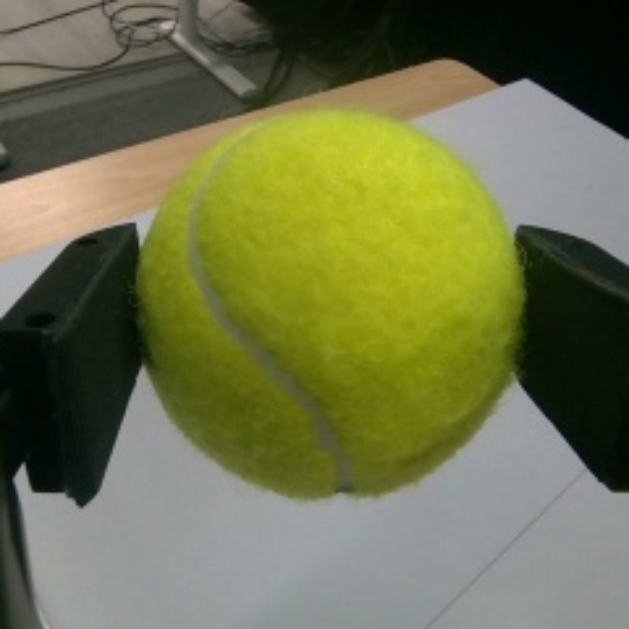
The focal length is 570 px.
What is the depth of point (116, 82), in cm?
178.4
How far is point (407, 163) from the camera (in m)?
0.092
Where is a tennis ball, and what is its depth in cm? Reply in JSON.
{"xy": [331, 281], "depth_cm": 8.3}
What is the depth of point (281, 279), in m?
0.084
